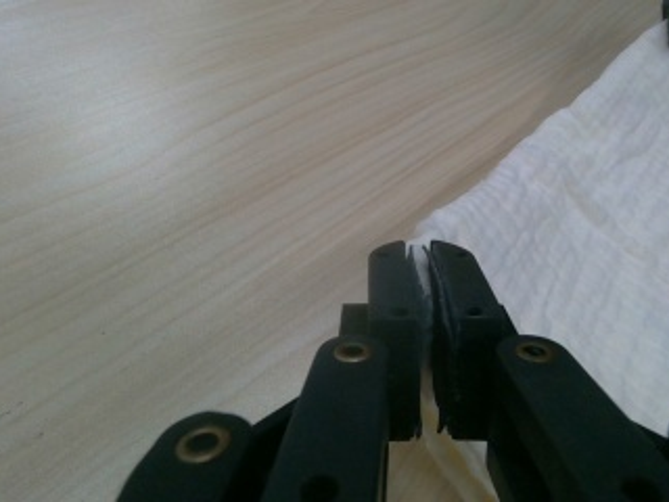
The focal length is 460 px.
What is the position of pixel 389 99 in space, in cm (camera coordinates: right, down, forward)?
(2.9, -8.0, 23.6)

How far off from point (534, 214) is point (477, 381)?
0.416 feet

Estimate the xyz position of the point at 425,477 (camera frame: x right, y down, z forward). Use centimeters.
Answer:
(2.4, 5.8, 11.5)

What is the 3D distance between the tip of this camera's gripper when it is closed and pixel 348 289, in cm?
5.3

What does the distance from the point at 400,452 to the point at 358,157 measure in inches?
5.07

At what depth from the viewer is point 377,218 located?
0.605 ft

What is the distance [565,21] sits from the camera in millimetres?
328

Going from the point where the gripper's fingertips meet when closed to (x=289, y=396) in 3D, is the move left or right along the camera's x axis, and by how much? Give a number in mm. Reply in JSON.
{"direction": "left", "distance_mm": 33}

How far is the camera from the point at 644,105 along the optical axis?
224 mm

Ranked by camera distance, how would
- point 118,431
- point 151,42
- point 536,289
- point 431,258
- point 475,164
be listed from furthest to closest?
point 151,42, point 475,164, point 536,289, point 118,431, point 431,258

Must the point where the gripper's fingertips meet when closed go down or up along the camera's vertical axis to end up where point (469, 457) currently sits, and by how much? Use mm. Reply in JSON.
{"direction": "down", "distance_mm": 46}

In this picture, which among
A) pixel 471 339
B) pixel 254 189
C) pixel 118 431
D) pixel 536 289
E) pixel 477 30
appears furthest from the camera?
pixel 477 30

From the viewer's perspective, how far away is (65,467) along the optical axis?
0.122 m

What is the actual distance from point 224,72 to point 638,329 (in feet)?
0.718

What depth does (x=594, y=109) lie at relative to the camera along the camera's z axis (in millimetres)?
220

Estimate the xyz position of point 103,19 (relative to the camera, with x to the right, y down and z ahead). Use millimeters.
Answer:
(-120, -121, 247)

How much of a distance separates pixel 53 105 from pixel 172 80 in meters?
0.051

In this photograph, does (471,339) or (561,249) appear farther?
(561,249)

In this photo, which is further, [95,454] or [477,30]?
[477,30]

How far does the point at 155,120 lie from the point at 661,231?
0.227 metres

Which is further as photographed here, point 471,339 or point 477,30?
point 477,30

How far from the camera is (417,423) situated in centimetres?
8.0

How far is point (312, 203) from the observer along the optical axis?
185mm

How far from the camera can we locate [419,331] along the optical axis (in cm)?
7.8

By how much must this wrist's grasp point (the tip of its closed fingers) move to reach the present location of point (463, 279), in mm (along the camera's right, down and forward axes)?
(6, -2, -24)

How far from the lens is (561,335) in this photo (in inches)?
6.07

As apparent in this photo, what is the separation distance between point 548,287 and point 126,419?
147mm
